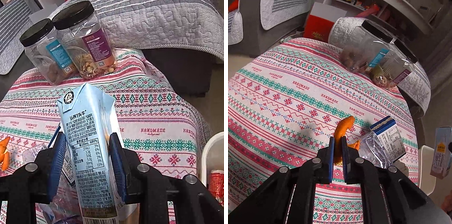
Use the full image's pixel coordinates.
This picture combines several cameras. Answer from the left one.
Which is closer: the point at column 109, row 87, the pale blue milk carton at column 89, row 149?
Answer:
pale blue milk carton at column 89, row 149
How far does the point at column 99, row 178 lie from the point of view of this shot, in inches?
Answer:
4.5
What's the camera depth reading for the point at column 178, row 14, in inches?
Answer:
11.5
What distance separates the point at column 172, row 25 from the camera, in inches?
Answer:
12.4
